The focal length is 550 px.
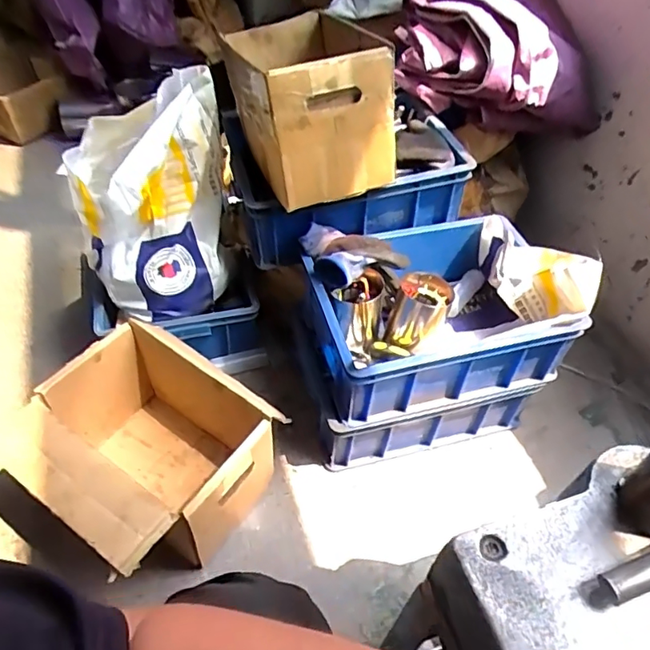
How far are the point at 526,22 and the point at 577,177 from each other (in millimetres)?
404

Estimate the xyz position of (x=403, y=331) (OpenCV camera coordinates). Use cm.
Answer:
(13.6, 1.2, 94.3)

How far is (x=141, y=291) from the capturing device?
3.139 ft

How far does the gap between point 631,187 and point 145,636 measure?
1213 millimetres

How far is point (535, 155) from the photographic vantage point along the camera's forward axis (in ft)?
4.223

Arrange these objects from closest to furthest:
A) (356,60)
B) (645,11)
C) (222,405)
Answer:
(356,60), (222,405), (645,11)

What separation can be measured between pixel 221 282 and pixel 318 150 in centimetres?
33.3

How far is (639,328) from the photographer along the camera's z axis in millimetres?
1188

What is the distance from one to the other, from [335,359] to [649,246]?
28.83 inches

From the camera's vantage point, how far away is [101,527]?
2.292 feet

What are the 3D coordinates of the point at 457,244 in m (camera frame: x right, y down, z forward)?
(0.254, -0.154, 1.047)

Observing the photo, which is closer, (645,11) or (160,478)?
(160,478)

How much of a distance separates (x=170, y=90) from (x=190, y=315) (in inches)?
15.13

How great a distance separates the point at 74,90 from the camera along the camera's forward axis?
1554mm

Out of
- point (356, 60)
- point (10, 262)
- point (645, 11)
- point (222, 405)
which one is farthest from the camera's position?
point (10, 262)

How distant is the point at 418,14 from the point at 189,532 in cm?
109.7

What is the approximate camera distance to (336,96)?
77.6 cm

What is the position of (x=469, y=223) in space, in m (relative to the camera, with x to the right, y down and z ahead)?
(0.272, -0.191, 1.030)

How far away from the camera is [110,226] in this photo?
0.831 meters

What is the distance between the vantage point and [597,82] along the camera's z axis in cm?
116.0

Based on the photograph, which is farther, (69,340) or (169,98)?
(69,340)

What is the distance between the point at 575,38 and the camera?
1.147 m

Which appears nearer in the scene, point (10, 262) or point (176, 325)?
point (176, 325)
